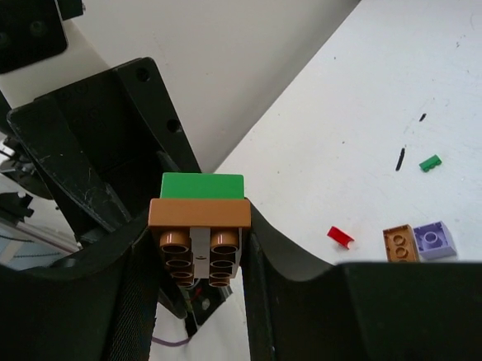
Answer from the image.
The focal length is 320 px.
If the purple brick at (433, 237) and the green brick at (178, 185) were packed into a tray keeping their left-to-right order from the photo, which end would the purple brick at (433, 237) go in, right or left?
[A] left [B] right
B
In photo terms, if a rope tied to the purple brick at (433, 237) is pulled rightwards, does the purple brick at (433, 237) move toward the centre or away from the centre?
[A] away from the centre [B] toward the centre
A
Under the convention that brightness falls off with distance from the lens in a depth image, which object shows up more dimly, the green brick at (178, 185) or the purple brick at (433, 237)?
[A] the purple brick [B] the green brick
A
